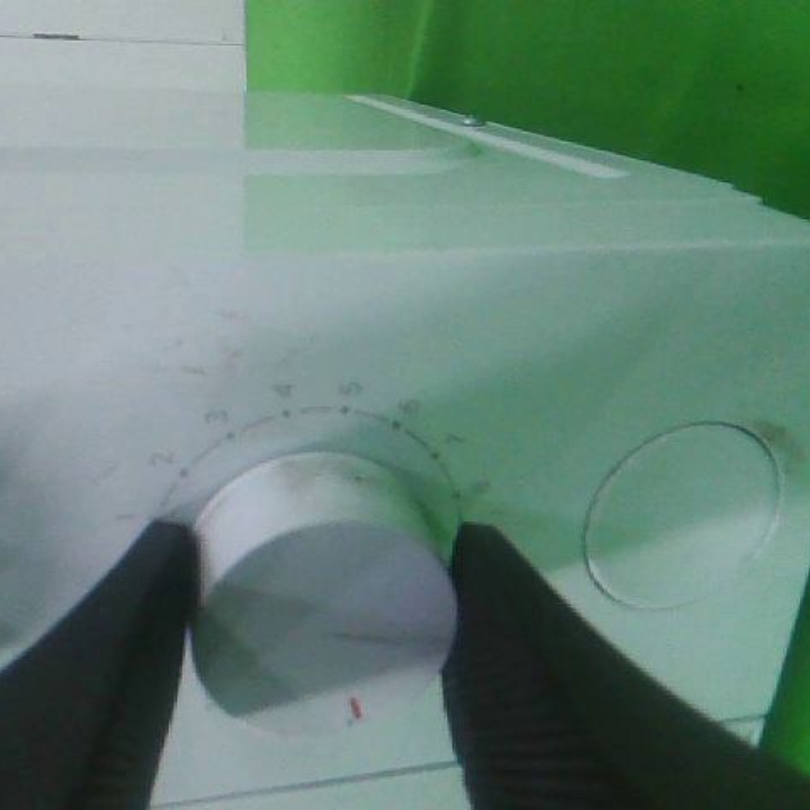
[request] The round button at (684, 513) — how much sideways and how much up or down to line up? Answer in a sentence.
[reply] Move 2.2 in right and 0.2 in up to align with the round button at (684, 513).
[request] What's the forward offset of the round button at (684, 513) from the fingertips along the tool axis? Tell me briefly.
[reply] 0.5 in along the approach axis.
